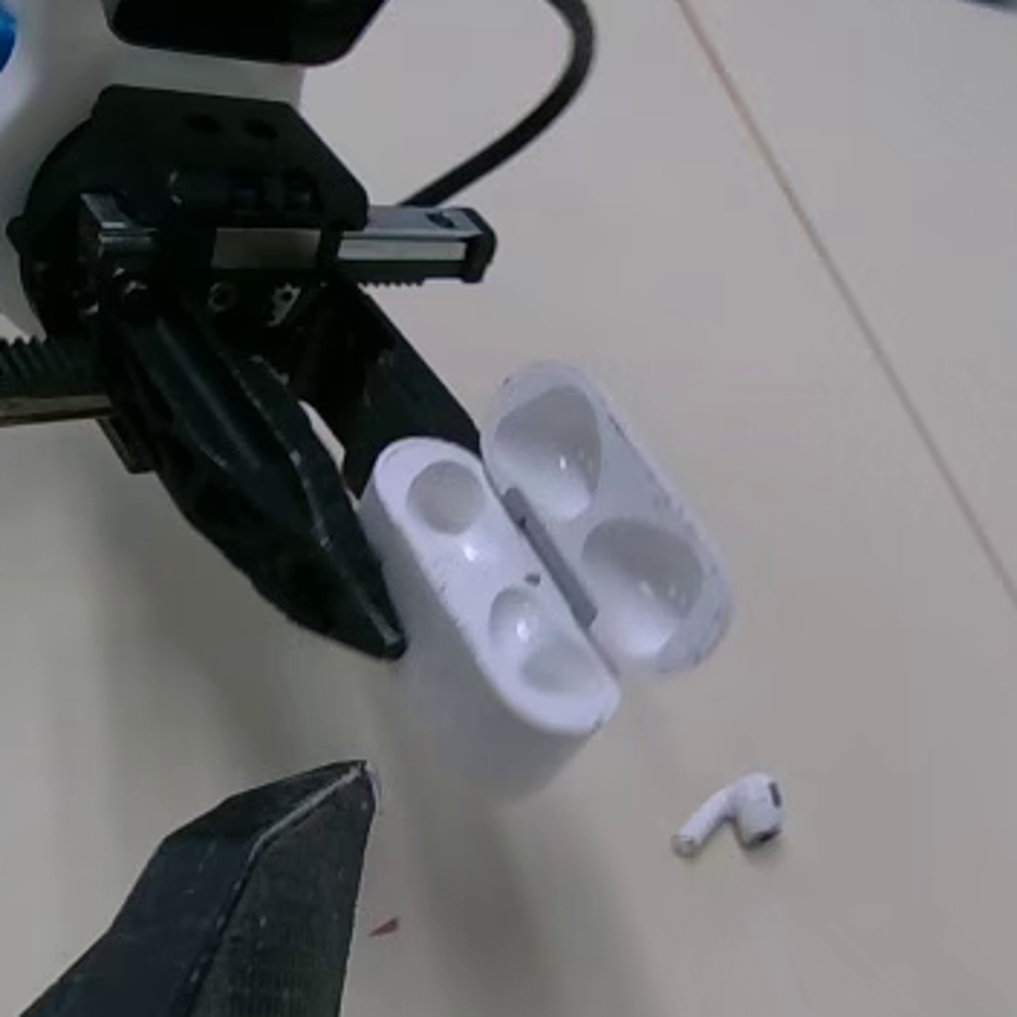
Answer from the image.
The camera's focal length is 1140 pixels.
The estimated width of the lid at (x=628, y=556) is 2.0 cm.
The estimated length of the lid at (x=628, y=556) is 4.8 cm.
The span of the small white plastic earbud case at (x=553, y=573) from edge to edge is 4.5 cm.
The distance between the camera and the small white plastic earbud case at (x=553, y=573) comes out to 16.1 cm.
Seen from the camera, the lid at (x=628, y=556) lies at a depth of 16.2 cm.
